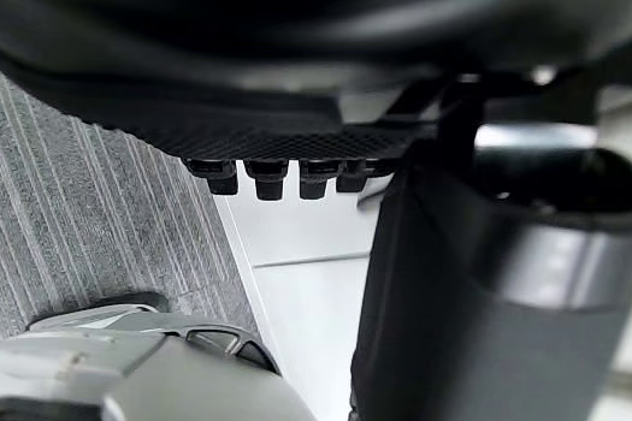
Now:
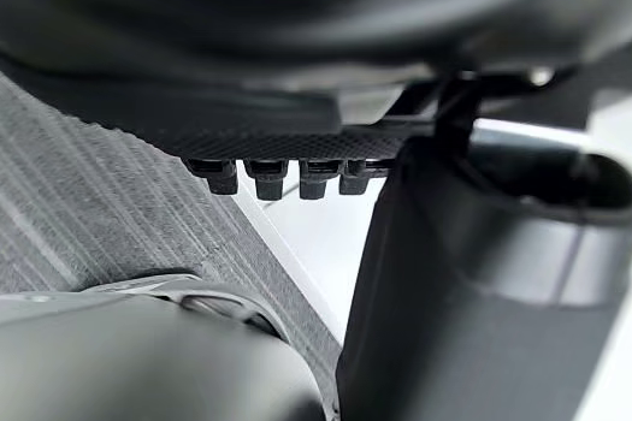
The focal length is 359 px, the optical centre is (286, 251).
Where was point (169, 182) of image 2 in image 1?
[173, 213]
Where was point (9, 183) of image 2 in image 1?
[21, 171]
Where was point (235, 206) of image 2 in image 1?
[229, 253]
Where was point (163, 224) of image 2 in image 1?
[153, 251]
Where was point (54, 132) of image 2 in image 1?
[82, 138]
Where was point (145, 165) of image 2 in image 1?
[156, 191]
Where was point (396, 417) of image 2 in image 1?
on the gripper
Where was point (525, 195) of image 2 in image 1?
on the gripper
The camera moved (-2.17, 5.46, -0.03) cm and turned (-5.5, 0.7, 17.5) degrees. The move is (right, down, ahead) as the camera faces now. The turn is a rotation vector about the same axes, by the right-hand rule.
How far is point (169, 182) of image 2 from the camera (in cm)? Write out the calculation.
Same point in image 1: (173, 213)
Lens distortion: small
With the camera's turn undone = (173, 213) rotated by (5.5, -0.7, -17.5) degrees = (155, 215)
Parallax in y = 215 − 182 = 33 px
Pixels from centre = 215 − 251 = -36 px
Depth = (focal length × move down − pixels from centre × move ahead) ÷ parallax = (359 × 5.46 − (-36) × (-0.03)) ÷ 33 = (1960.14 − 1.08) ÷ 33 = 1959.06 ÷ 33 = 59.4 cm
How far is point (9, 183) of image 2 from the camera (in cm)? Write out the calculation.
Same point in image 1: (21, 171)
Lens distortion: small
With the camera's turn undone = (21, 171) rotated by (5.5, -0.7, -17.5) degrees = (-7, 221)
Parallax in y = 221 − 183 = 38 px
Pixels from centre = 221 − 251 = -30 px
Depth = (focal length × move down − pixels from centre × move ahead) ÷ parallax = (359 × 5.46 − (-30) × (-0.03)) ÷ 38 = (1960.14 − 0.9) ÷ 38 = 1959.24 ÷ 38 = 51.6 cm
